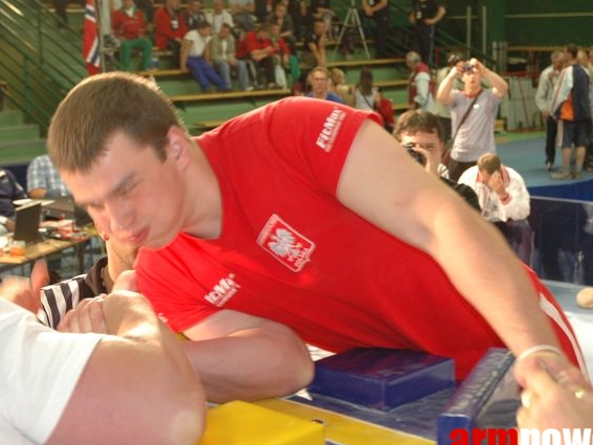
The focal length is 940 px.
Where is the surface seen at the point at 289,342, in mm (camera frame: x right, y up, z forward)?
(-18, -296, 2313)

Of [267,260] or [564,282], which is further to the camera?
[564,282]

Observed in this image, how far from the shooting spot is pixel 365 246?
7.26ft

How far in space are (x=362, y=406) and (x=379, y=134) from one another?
0.63 m

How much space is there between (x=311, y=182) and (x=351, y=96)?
42.9ft

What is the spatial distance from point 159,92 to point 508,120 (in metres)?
19.1

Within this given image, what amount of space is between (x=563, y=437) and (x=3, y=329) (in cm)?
93

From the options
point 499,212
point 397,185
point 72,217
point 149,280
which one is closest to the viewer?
point 397,185

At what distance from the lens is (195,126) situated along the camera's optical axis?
52.0 ft

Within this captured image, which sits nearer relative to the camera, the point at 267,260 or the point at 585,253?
the point at 267,260

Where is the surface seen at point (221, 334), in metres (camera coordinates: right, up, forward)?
(-0.19, -0.29, 2.41)

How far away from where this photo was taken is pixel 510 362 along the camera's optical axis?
6.06 ft

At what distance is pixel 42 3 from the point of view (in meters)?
16.3

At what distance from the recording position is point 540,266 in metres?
9.14

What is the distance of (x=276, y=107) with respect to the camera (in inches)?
91.0

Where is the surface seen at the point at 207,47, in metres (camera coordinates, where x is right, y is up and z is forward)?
(-1.62, 3.18, 17.03)

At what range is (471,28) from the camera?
76.3ft

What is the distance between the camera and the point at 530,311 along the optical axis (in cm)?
179

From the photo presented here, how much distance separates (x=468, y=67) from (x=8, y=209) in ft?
17.9

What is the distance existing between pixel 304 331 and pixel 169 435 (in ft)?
2.94

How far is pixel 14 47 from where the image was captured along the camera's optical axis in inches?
588

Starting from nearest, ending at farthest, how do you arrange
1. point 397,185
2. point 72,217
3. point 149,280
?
1. point 397,185
2. point 149,280
3. point 72,217

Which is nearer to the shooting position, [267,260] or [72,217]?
[267,260]
